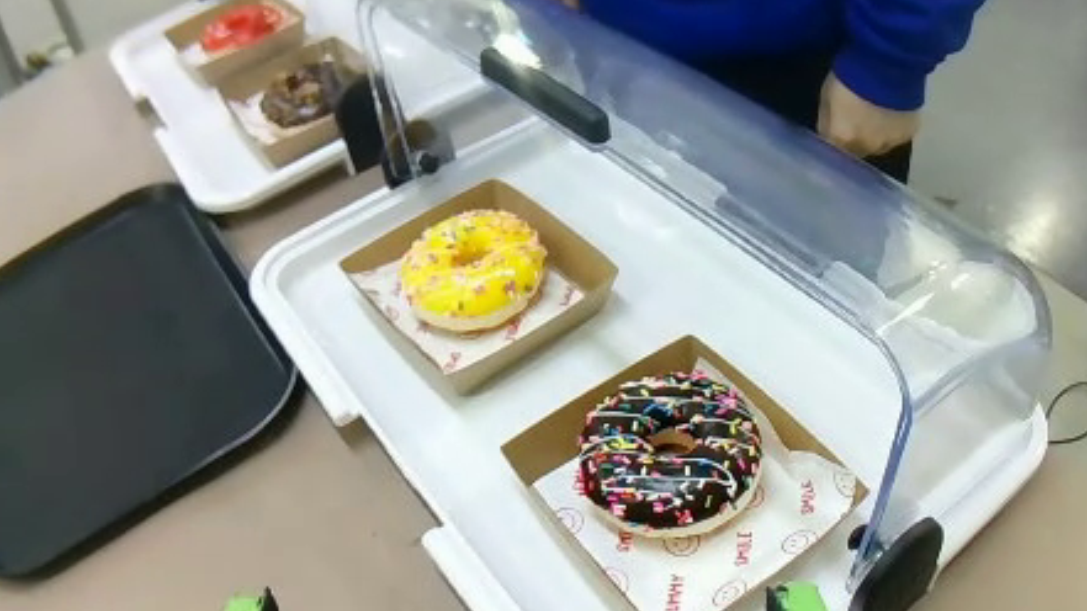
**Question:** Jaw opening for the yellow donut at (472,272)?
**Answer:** ~9.2 cm

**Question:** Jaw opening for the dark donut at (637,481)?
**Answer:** ~8.9 cm

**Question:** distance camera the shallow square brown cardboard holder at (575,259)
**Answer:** ~56.3 cm

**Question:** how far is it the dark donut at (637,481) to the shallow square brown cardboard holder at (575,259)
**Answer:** ~18.0 cm

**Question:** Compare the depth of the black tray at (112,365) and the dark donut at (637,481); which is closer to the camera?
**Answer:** The dark donut

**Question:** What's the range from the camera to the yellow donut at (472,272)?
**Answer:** ~55.2 cm

